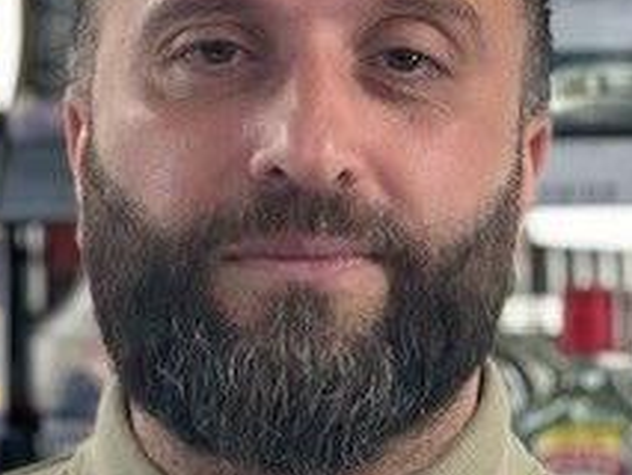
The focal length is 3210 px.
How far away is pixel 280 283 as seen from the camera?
51.7 inches

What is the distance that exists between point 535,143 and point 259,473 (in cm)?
22

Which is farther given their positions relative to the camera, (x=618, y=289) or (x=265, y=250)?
(x=618, y=289)

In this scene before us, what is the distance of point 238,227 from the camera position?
4.30 ft

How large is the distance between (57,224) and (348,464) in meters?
1.35

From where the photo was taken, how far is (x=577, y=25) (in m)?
2.44

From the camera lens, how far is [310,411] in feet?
4.33

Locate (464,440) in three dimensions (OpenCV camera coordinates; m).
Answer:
(0.06, 0.09, 1.40)

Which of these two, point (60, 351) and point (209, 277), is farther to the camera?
point (60, 351)

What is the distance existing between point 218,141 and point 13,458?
1.31 m

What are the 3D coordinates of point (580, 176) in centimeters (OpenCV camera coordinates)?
(19, -4, 234)

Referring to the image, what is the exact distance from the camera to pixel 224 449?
53.1 inches

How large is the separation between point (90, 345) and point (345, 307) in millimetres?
1351

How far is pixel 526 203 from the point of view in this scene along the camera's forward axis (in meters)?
1.46

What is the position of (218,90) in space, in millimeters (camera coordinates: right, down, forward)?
(-40, -61, 1326)

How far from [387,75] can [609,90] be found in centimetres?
112

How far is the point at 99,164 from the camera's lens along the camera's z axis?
137 centimetres

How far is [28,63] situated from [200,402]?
4.70 feet

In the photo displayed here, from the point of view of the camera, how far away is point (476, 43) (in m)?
1.36

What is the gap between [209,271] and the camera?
4.33 ft
